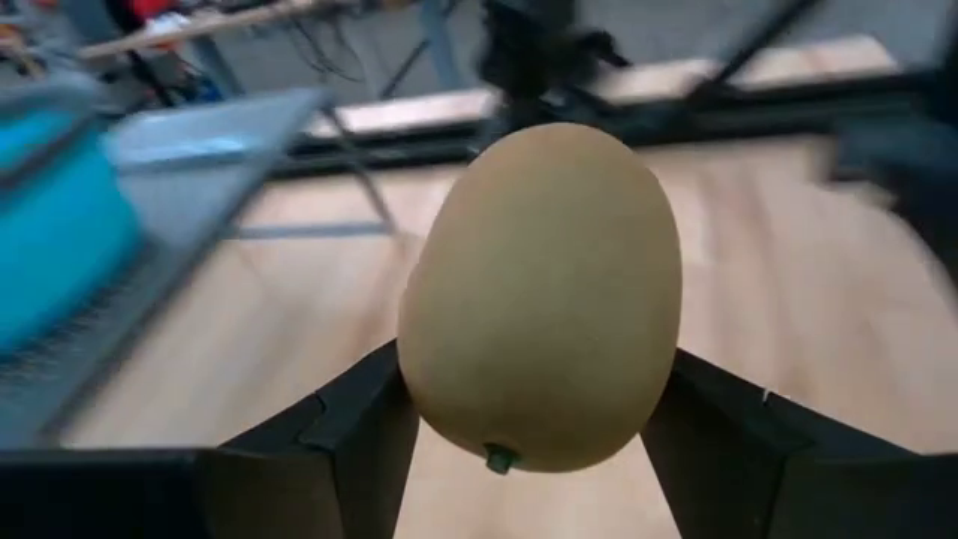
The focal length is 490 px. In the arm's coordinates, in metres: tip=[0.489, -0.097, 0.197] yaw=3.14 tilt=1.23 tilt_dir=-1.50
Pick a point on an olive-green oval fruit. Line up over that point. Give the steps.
Olive-green oval fruit: at (542, 297)
Where the gripper would land: (528, 358)
Offset right in the picture ≈ 0.006 m
Offset up in the picture ≈ -0.016 m, ignoring height (the point only appears above the landing spot because of the viewpoint)
Picture right, in the arm's axes = (cos(yaw), sin(yaw)) = (cos(3.14), sin(3.14)) = (-1.000, 0.002)
Picture up, in the arm's axes = (-sin(yaw), cos(yaw)) = (-0.002, -1.000)
Move = offset right * picture right + offset up * picture up = 0.006 * (-1.000, 0.002) + (-0.016) * (-0.002, -1.000) = (-0.006, 0.016) m
Goal = tip + move = (0.489, -0.097) + (-0.006, 0.016) = (0.483, -0.081) m
Distance to move = sqrt((-0.006)^2 + 0.016^2) = 0.017 m
Lined up to begin with (within 0.02 m)? 0.017 < 0.02, so yes
